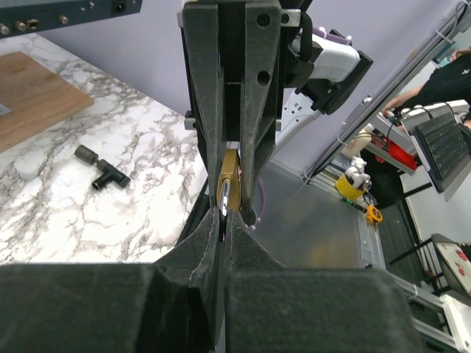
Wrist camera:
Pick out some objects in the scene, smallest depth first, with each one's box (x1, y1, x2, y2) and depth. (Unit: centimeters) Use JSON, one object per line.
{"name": "black T-shaped connector", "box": [74, 145, 130, 190], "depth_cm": 61.7}
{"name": "black keyboard", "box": [412, 114, 470, 192], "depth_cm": 64.9}
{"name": "brown wooden board", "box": [0, 52, 93, 152], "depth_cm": 65.1}
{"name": "yellow tape measure", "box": [366, 205, 383, 224], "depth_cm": 98.5}
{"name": "yellow container", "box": [335, 174, 364, 201], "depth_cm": 100.4}

